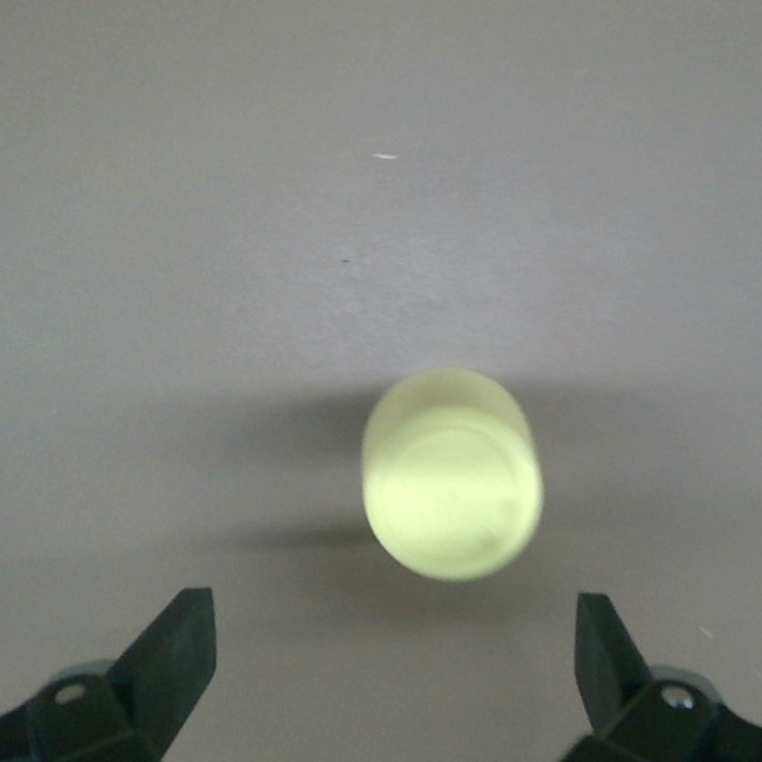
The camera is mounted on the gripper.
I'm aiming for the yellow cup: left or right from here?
Right
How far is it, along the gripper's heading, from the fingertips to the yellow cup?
3.6 centimeters
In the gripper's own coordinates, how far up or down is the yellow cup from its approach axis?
Up by 2.1 centimeters
